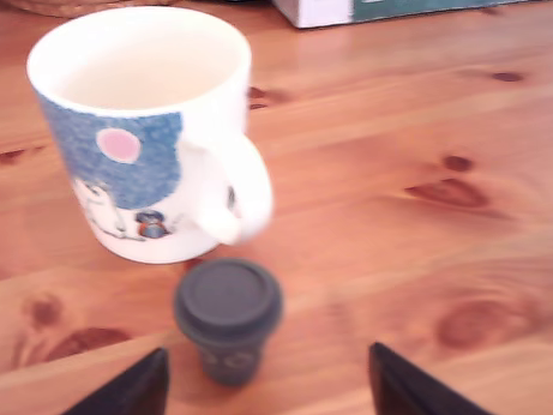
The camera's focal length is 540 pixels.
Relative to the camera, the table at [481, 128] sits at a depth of 324 mm.
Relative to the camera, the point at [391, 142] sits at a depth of 312 mm.
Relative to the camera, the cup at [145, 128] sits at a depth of 180 mm.
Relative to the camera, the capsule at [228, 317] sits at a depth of 165 mm.
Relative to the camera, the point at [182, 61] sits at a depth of 244 mm.
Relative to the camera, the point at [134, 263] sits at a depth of 236 mm.
